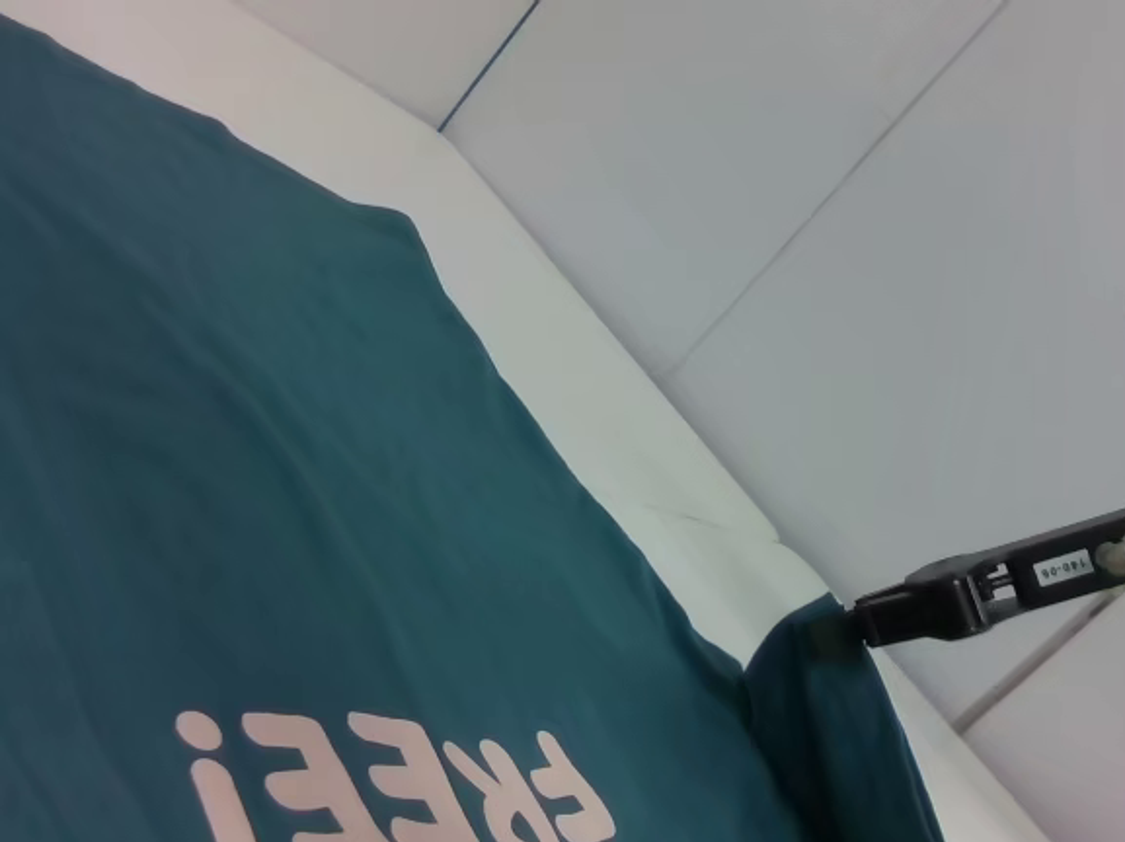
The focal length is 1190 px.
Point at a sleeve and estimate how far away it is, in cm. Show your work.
Location: (841, 761)
Opposite edges: (799, 813), (911, 757)
Size in the image = sqrt((911 - 799)^2 + (813 - 757)^2) = 125 px
True size ≈ 5.9 cm
Depth = focal length * true size / size in the image = 1190 * 5.9 / 125 = 56.2 cm
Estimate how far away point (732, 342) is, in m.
0.998
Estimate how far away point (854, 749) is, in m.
0.528
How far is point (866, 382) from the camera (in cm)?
92.9
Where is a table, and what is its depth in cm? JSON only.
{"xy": [624, 468], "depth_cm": 77.6}
